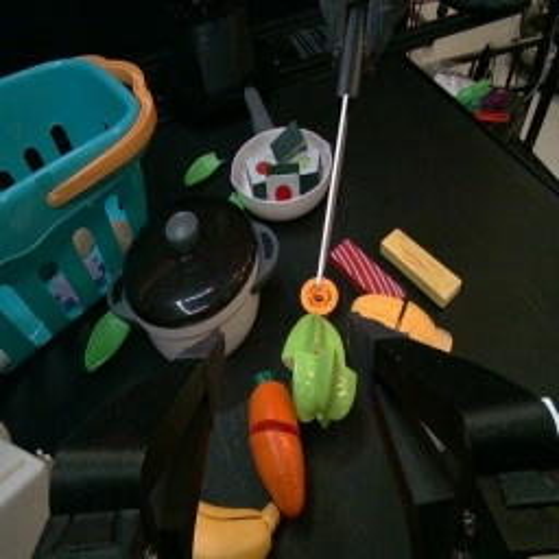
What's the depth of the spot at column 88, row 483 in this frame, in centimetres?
The spot at column 88, row 483 sits about 7 centimetres away.

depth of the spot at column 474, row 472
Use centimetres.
Estimated at 7 centimetres.

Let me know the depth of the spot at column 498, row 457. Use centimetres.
I'd estimate 7 centimetres.

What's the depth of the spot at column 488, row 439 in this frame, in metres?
I'd estimate 0.07 metres.

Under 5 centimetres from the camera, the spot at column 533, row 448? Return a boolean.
false

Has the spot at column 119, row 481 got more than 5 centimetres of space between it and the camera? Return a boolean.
true

